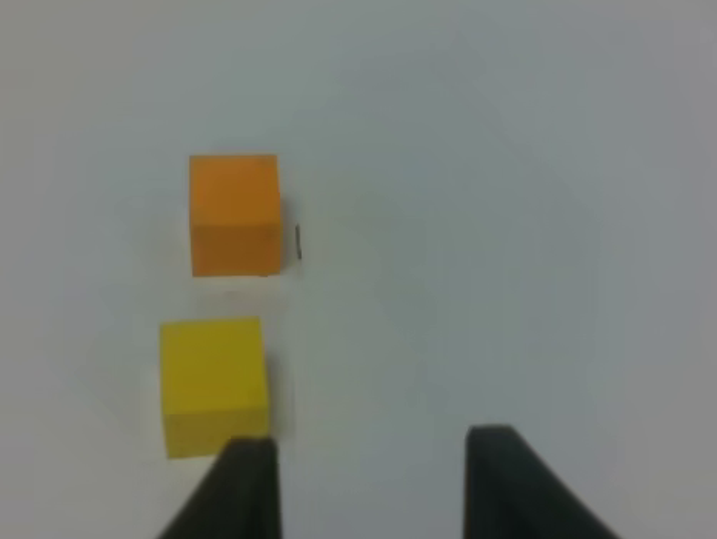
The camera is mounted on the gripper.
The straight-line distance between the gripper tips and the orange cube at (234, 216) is 28.1 cm.
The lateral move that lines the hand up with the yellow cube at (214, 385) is 4.6 cm left.
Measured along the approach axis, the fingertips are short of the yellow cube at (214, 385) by 20.2 cm.
